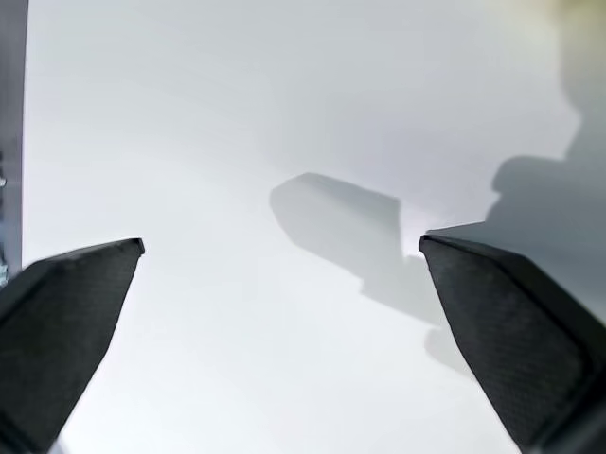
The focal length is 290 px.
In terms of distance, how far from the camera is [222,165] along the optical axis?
154 mm

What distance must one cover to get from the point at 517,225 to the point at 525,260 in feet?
0.09

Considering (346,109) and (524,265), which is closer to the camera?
(524,265)

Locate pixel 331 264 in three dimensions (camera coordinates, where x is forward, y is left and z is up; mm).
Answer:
(125, -13, -11)

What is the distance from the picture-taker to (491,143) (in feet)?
0.28

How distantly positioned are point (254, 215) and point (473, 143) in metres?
0.10

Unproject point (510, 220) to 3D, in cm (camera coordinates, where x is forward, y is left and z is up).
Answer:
(8.6, -6.2, 0.6)

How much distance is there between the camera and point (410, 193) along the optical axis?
10.3cm

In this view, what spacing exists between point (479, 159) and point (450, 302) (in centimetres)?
4.5

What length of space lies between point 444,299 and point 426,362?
0.03 metres

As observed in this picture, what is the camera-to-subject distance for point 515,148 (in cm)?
8.3

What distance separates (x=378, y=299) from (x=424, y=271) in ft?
0.07

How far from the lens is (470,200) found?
0.09 meters

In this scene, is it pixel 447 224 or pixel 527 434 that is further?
pixel 447 224

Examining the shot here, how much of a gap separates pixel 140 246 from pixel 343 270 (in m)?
0.08

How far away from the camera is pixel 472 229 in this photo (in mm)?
93

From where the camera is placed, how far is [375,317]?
0.12 metres

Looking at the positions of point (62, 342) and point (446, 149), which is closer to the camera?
point (62, 342)

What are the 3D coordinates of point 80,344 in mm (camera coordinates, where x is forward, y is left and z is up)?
(71, 55, -26)

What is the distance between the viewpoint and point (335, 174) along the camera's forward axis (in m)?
0.12

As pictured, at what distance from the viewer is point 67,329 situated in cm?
6.7
